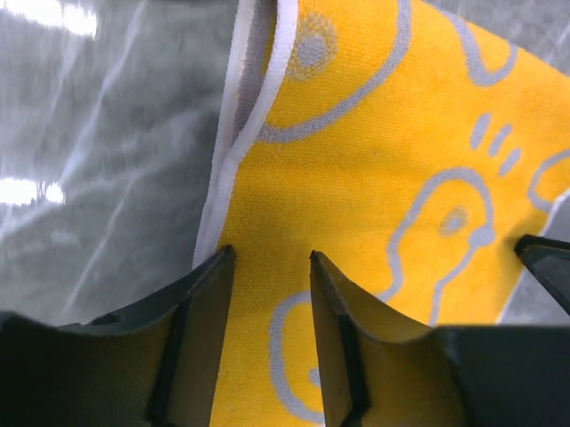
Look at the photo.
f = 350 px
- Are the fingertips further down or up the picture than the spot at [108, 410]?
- In the picture, the fingertips appear further up.
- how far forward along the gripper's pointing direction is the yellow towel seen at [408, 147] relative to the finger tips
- Roughly 1.9in ahead of the tips.
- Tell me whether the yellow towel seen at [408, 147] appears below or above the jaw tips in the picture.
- In the picture, the yellow towel seen at [408, 147] is above the jaw tips.
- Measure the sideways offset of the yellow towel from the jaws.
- About 2.5in right, I think.
